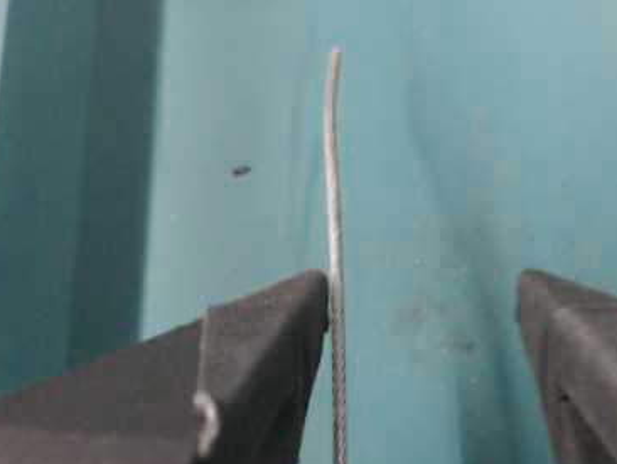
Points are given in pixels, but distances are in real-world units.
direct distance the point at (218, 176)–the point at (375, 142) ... 1.3 inches.
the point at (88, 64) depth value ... 9.4 inches.
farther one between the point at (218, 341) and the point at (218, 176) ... The point at (218, 176).
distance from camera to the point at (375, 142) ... 8.9 inches.
